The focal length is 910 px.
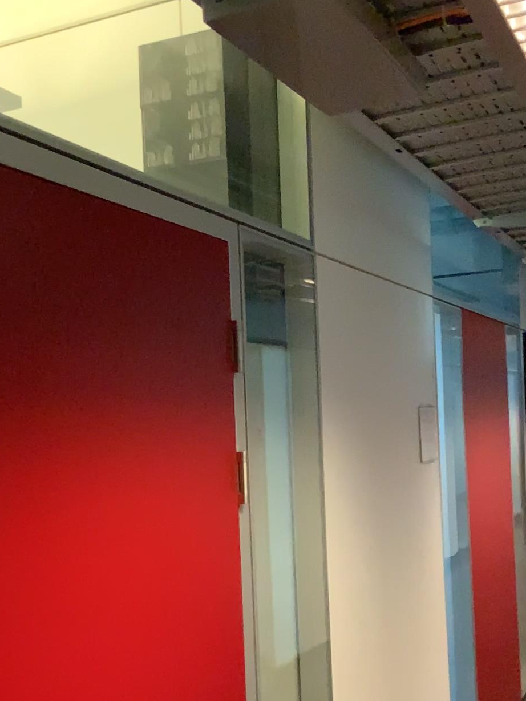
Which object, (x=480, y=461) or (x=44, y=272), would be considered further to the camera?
(x=480, y=461)

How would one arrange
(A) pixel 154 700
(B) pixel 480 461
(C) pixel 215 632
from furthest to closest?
1. (B) pixel 480 461
2. (C) pixel 215 632
3. (A) pixel 154 700

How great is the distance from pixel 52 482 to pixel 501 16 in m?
0.98

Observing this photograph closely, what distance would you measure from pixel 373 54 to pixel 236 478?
1.06 meters

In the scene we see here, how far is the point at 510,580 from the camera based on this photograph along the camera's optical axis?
15.4 feet

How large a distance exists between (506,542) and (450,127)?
3084 millimetres

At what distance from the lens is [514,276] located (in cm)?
470

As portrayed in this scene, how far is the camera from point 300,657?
246 cm

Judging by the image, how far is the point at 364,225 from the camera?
117 inches

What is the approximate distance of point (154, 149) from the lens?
2.42m

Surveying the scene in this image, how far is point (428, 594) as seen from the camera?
11.3 feet

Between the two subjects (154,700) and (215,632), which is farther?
(215,632)

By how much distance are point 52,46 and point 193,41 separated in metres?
0.80

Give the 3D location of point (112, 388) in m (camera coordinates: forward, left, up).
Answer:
(1.65, 0.27, -0.07)

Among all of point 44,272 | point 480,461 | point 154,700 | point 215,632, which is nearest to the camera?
point 44,272

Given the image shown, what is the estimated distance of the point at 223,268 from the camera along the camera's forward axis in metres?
2.08

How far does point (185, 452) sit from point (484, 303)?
2.80m

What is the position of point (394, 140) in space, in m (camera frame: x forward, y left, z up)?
(2.23, -0.32, 0.50)

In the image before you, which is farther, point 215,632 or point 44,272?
point 215,632

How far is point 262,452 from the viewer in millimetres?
2461

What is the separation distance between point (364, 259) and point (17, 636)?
1884 millimetres

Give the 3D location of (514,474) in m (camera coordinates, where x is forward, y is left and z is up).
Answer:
(4.87, -1.35, -0.66)

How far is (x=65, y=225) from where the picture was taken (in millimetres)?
1551
